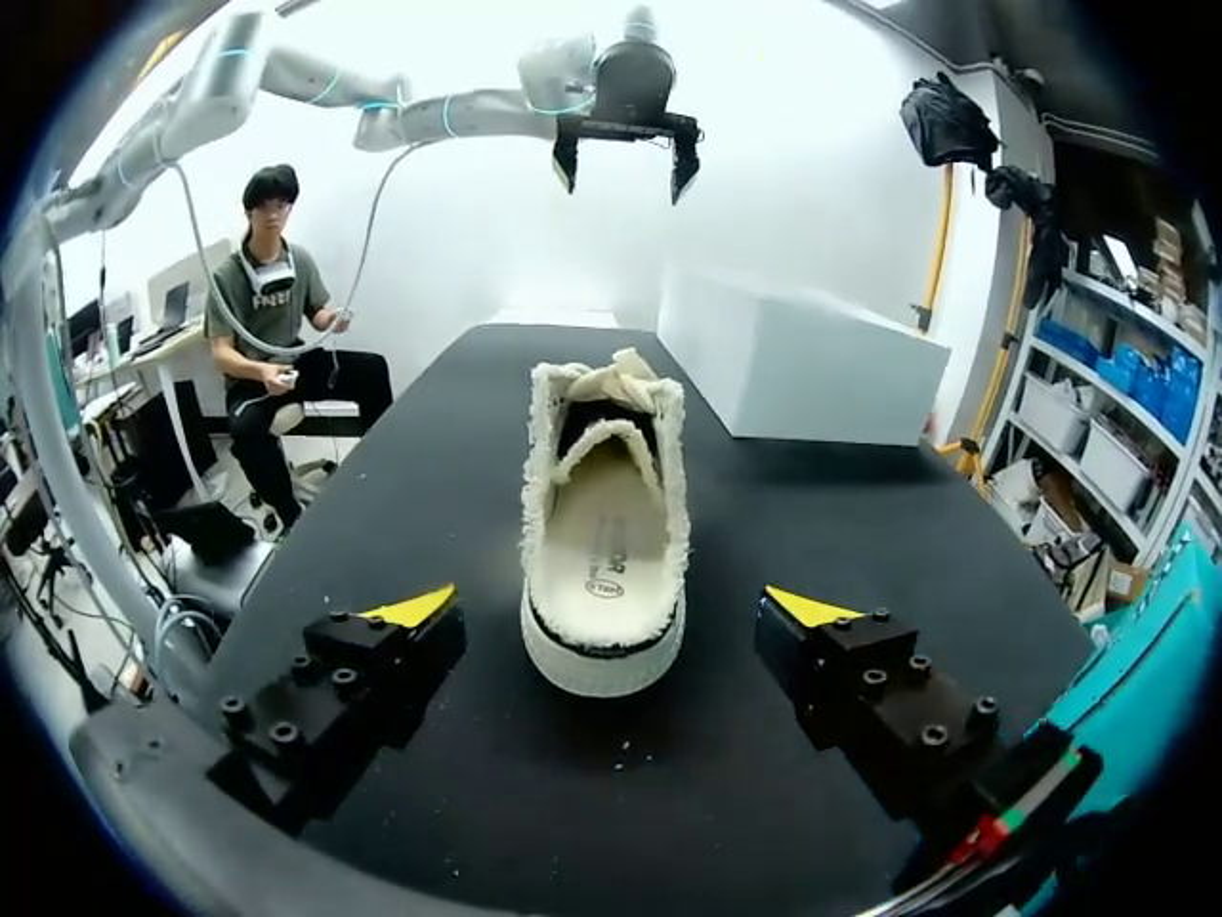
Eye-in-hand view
The physical width of the shoe comes out to 0.078 m.
